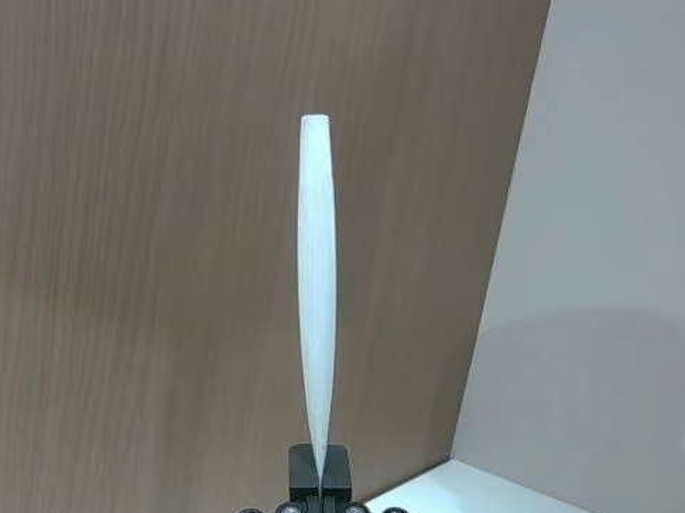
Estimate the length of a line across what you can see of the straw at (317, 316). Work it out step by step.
True span ≈ 11.0 cm
Endpoints: (317, 115), (317, 474)
Span in the image = 474 - 115 = 359 px
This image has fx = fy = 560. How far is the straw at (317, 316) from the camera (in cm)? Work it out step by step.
Depth = focal length * true span / span in the image = 560 * 11.0 / 359 = 17.2 cm
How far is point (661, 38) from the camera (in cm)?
65.4
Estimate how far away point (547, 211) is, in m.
0.749
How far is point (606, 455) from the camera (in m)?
0.735
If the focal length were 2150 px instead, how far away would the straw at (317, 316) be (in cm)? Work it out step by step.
Depth = focal length * true span / span in the image = 2150 * 11.0 / 359 = 65.9 cm
